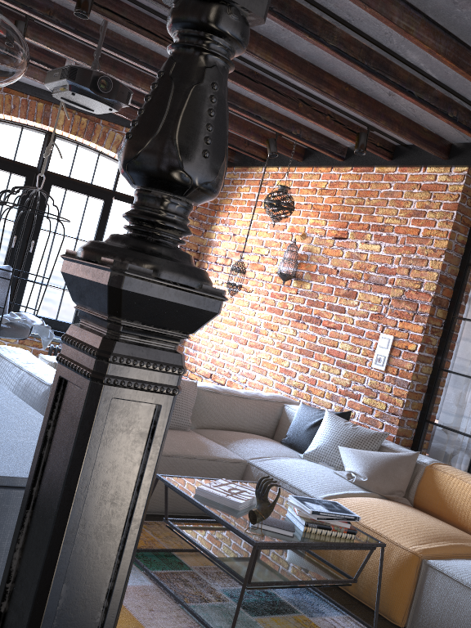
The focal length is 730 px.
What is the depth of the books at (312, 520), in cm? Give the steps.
Opposite edges: (288, 511), (350, 528)
Physical span ≈ 28.5 cm
Apparent span = √((350 - 288)² + (528 - 511)²) = 64 px
Depth = focal length × physical span / apparent span = 730 × 28.5 / 64 = 325.1 cm
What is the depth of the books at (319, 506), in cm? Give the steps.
Opposite edges: (292, 506), (358, 515)
Physical span ≈ 29.1 cm
Apparent span = √((358 - 292)² + (515 - 506)²) = 67 px
Depth = focal length × physical span / apparent span = 730 × 29.1 / 67 = 317.1 cm
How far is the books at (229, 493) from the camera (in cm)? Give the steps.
Opposite edges: (196, 488), (256, 501)
Physical span ≈ 27.9 cm
Apparent span = √((256 - 196)² + (501 - 488)²) = 61 px
Depth = focal length × physical span / apparent span = 730 × 27.9 / 61 = 333.9 cm
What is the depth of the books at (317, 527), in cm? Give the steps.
Opposite edges: (286, 516), (356, 534)
Physical span ≈ 31.7 cm
Apparent span = √((356 - 286)² + (534 - 516)²) = 72 px
Depth = focal length × physical span / apparent span = 730 × 31.7 / 72 = 321.4 cm
